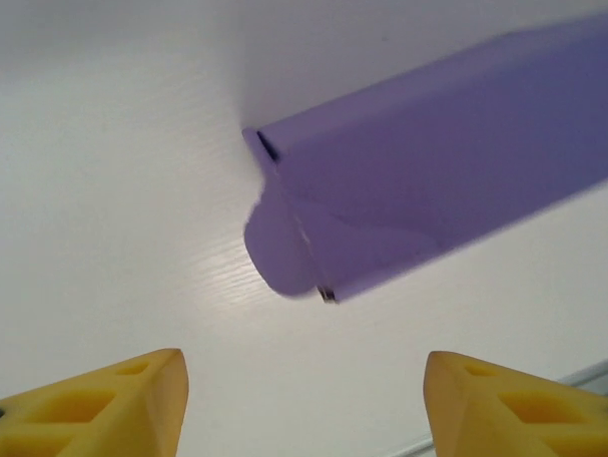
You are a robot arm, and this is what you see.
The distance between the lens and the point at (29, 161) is 179 mm.
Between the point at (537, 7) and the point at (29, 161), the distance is 280 mm.
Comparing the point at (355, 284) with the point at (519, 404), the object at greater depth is the point at (355, 284).
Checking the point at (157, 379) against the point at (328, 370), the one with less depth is the point at (157, 379).
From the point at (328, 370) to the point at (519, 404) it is 209 mm.
